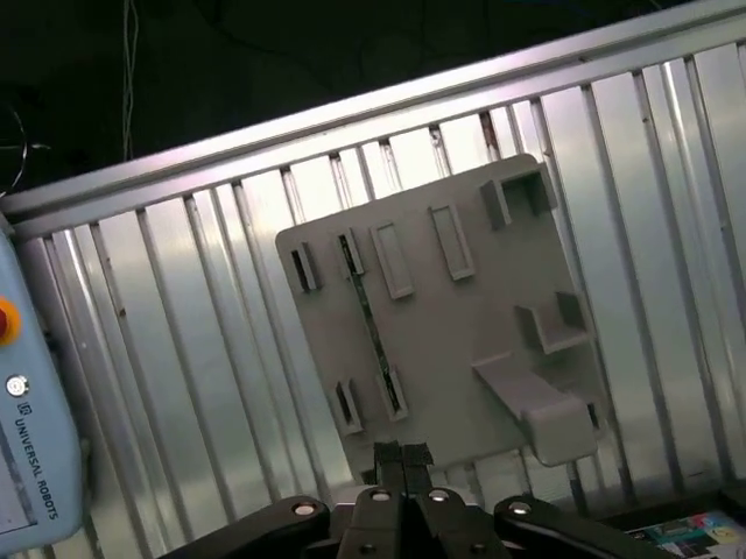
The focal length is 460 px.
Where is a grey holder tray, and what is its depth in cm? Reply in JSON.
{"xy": [444, 317], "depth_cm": 35.3}
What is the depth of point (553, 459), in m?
0.22
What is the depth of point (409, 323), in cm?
35.4
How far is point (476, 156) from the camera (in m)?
0.35
